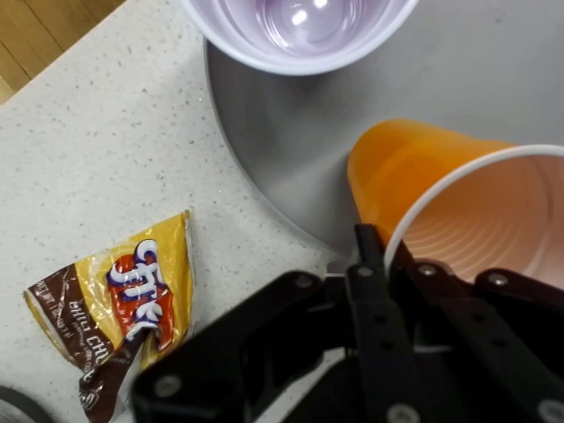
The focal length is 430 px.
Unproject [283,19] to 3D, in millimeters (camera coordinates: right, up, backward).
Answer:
(1, 115, -258)

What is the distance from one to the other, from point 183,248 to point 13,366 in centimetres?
17.0

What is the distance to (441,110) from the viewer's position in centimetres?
26.2

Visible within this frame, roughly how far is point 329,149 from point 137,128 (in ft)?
0.410

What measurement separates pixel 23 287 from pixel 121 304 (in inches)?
3.51

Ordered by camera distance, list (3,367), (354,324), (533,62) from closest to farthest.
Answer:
(354,324), (533,62), (3,367)

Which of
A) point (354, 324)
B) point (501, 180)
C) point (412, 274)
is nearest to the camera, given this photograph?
point (354, 324)

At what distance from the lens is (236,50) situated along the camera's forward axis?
15.4 centimetres

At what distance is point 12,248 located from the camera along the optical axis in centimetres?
30.6

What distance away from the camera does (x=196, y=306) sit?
0.305 meters

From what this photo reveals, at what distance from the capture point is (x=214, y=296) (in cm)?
30.4

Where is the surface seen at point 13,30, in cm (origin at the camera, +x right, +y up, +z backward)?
(-68.7, 46.4, -112.4)

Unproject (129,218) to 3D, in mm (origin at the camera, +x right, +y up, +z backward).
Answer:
(-103, -5, -295)

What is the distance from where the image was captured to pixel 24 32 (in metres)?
1.122

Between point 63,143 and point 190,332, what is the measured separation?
150 mm

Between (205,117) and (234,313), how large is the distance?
0.193 meters

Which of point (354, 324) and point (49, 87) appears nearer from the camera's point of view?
point (354, 324)

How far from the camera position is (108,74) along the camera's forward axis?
276mm

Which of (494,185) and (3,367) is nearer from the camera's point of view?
(494,185)

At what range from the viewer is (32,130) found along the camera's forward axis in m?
0.287

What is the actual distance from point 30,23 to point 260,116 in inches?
44.65

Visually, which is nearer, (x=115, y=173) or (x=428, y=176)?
(x=428, y=176)

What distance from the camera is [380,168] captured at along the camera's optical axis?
0.595ft
